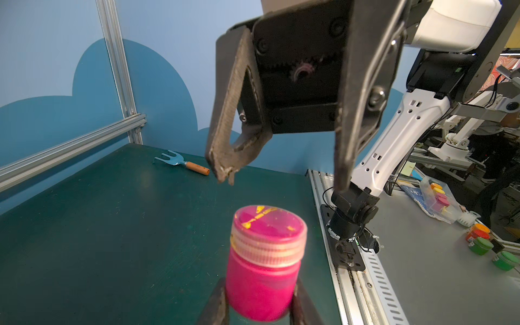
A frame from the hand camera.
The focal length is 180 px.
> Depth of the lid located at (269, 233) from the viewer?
7.4 cm
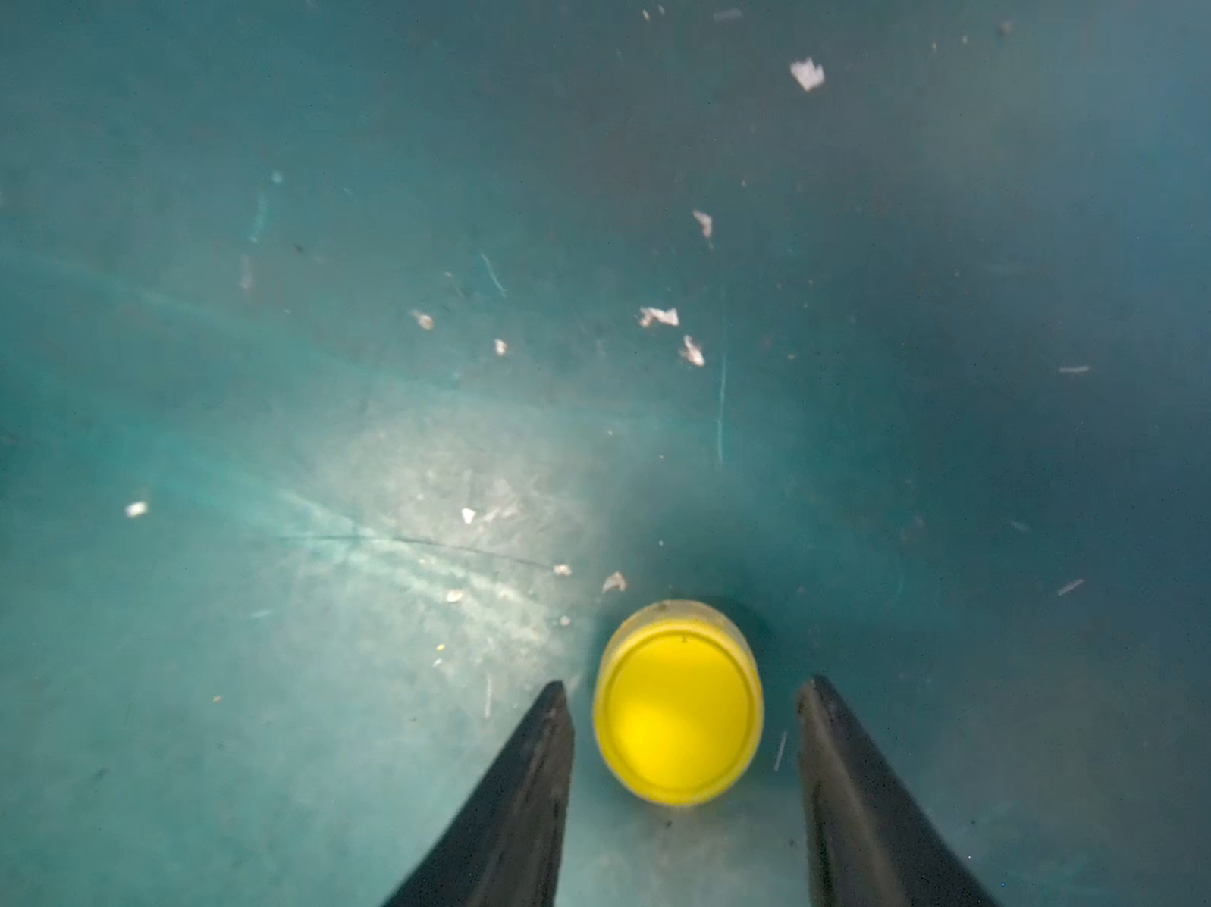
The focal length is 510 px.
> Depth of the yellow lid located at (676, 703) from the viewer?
9.5 cm
